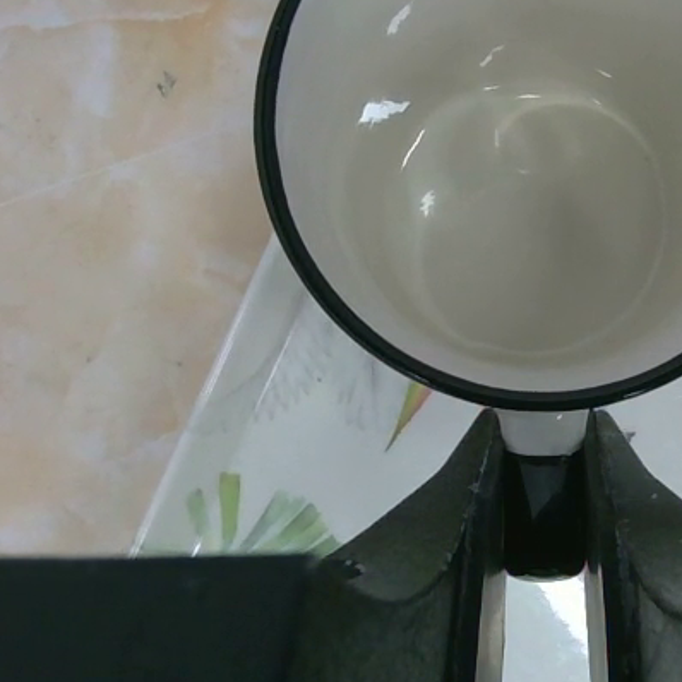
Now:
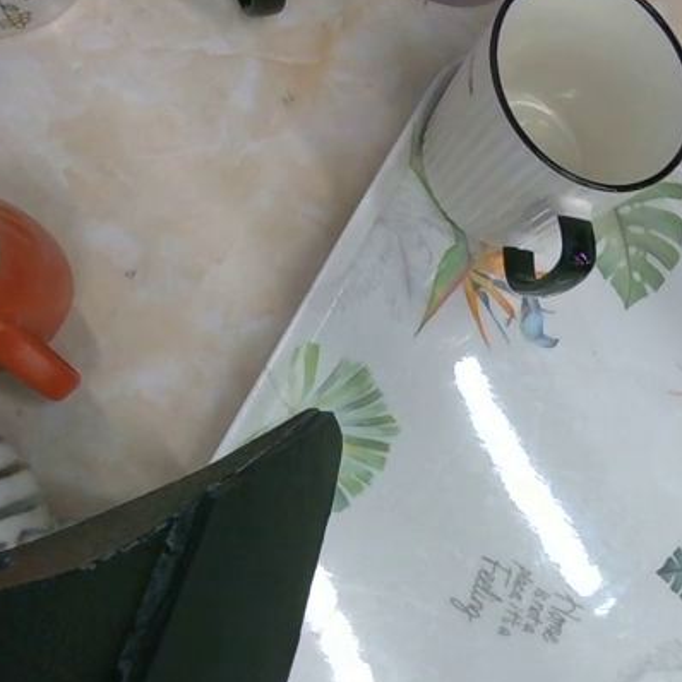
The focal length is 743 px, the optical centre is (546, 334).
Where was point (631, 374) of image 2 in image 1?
out of view
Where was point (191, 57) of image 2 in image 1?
[9, 41]
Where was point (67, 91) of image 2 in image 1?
out of view
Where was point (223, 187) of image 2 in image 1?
[82, 244]
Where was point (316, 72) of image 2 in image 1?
[205, 29]
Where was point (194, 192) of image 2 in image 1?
[41, 259]
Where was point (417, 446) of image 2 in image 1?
hidden
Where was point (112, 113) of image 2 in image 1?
out of view
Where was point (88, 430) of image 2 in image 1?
out of view
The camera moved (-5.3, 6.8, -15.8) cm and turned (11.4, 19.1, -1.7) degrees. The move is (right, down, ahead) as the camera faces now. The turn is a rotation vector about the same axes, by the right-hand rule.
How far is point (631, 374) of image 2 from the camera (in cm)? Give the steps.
In image 1: out of view, so can't triangulate
Depth: about 37.8 cm
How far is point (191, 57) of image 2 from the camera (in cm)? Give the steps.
In image 1: (9, 41)
Lens distortion: too large to triangulate
Depth: about 31.1 cm
